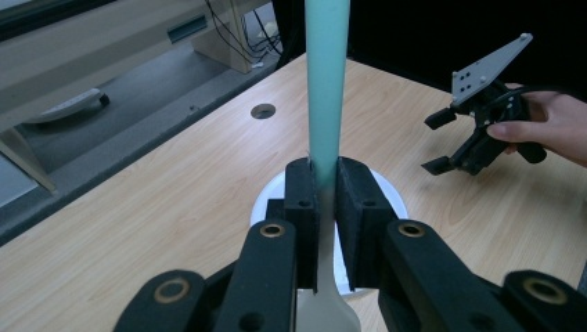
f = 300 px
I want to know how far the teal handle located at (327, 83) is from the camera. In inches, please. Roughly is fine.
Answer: 3 in
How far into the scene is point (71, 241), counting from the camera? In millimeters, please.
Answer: 429 mm
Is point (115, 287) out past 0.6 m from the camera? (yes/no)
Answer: no
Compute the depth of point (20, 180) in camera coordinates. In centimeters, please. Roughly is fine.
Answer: 121 cm
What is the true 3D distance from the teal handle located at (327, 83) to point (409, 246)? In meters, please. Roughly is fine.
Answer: 0.05 m
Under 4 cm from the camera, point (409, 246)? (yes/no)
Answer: no
